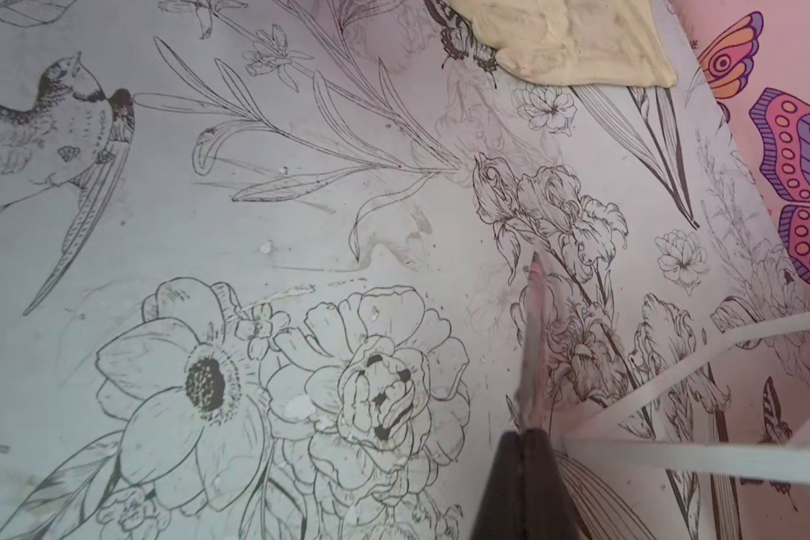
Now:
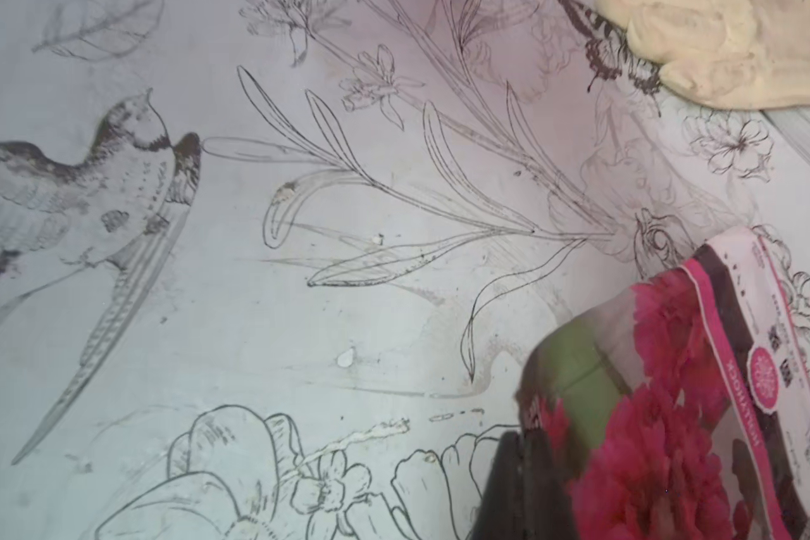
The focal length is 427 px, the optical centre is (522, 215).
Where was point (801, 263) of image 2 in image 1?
[587, 190]
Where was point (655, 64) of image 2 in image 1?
[493, 49]
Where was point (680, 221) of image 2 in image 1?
[506, 161]
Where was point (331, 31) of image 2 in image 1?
[231, 11]
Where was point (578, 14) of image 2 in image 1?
[435, 7]
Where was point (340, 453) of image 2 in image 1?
[267, 305]
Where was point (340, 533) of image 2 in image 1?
[271, 350]
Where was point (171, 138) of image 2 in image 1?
[105, 92]
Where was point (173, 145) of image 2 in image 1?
[108, 98]
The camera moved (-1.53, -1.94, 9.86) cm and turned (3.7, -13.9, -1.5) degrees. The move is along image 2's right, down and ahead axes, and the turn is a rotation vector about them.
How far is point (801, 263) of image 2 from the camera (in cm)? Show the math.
Match in image 1: (587, 190)
Lens distortion: small
With the camera's turn undone = (587, 190) rotated by (-3.7, 13.9, 1.5) degrees = (699, 220)
Parallax in x = 699 - 801 = -102 px
Pixels from centre = 699 - 522 = 177 px
Depth = (focal length * move right - pixels from centre * move ahead) / parallax = (427 * (-1.53) - 177 * 9.86) / (-102) = (-653.31 - 1745.22) / (-102) = -2398.53 / (-102) = 23.5 cm
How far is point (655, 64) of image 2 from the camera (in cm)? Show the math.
Match in image 1: (493, 49)
Lens distortion: small, but non-square pixels can throw off triangulation
Depth ~ 26.4 cm
